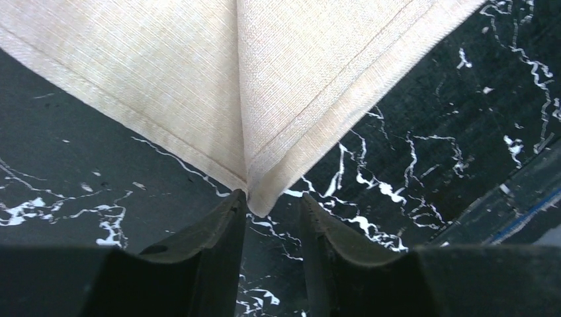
The Euclidean distance from the gripper fingertips to the plain tan woven cloth located at (242,79) is 61 millimeters.
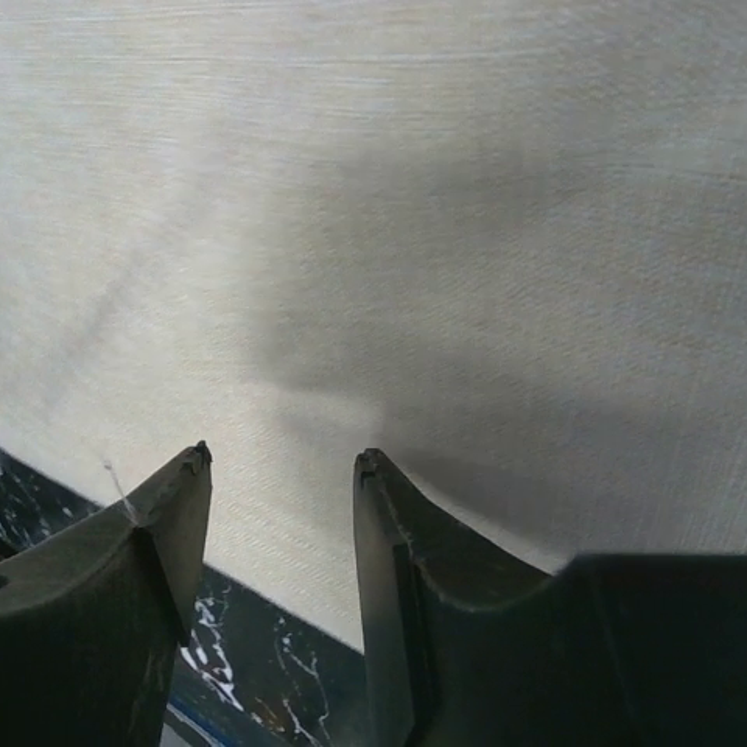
The Euclidean distance from the gripper fingertips to the plain tan woven cloth located at (542,241) is 73 millimeters.
